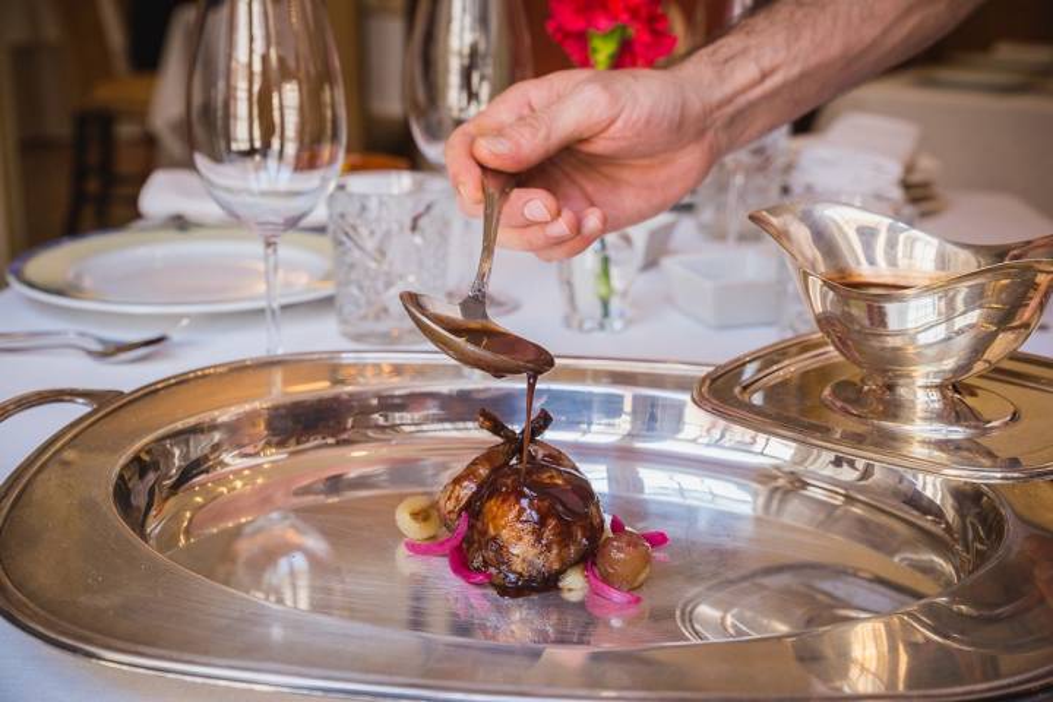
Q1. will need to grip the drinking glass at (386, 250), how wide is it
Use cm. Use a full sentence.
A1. The physical width of the drinking glass at (386, 250) comes out to 8.1cm.

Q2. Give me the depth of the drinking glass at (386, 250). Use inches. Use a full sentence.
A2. The drinking glass at (386, 250) has a depth from the camera of 50.3in.

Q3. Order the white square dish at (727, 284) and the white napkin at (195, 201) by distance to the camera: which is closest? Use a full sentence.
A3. Weighing the white square dish at (727, 284) against the white napkin at (195, 201) for camera distance, the nearer is the white square dish.

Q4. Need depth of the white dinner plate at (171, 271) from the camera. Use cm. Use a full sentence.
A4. The z-distance from the camera to the white dinner plate at (171, 271) is 143.9cm.

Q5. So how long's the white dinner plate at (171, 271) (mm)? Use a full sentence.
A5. The maximum extent of the white dinner plate at (171, 271) is roughly 246mm.

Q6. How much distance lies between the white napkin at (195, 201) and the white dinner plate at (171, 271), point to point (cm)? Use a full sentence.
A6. From the white napkin at (195, 201) to the white dinner plate at (171, 271) it is 13.9cm.

